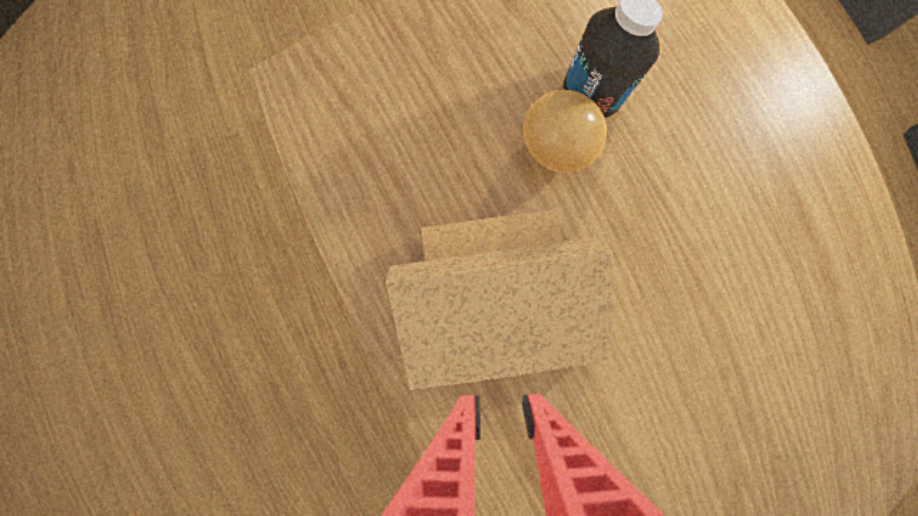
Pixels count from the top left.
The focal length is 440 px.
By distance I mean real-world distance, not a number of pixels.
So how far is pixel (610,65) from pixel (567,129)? approx. 57 mm
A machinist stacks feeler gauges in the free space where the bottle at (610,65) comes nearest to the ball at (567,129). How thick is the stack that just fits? approx. 5 mm
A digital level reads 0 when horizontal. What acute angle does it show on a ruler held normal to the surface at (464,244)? approx. 90°
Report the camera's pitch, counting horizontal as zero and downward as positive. approx. 85°
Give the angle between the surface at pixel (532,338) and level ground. approx. 24°
